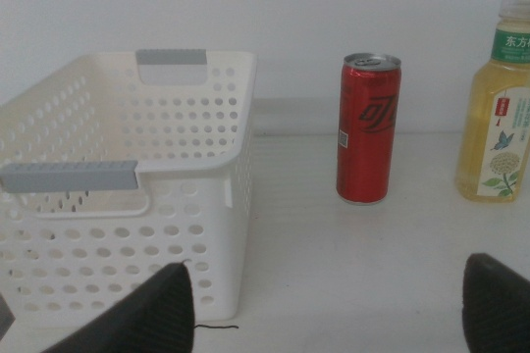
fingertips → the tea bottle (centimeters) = 35.6
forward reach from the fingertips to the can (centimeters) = 30.1
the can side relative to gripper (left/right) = right
